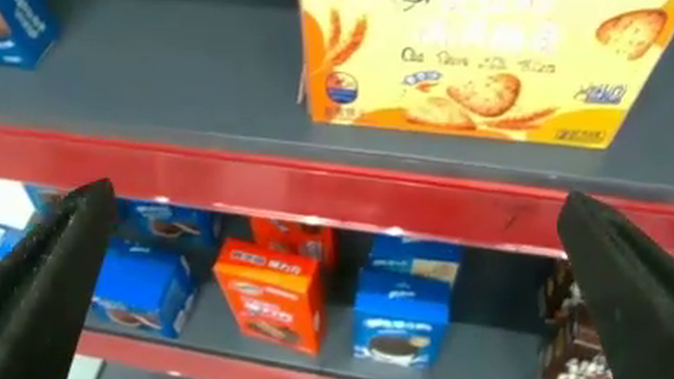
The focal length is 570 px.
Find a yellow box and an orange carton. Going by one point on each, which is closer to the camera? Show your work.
Yellow box: at (491, 21), depth ≈ 26.7 cm
Orange carton: at (294, 238), depth ≈ 72.2 cm
Comparison: 26.7 < 72.2
Answer: yellow box
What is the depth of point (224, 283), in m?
0.614
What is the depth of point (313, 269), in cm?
57.8
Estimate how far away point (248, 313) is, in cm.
66.7
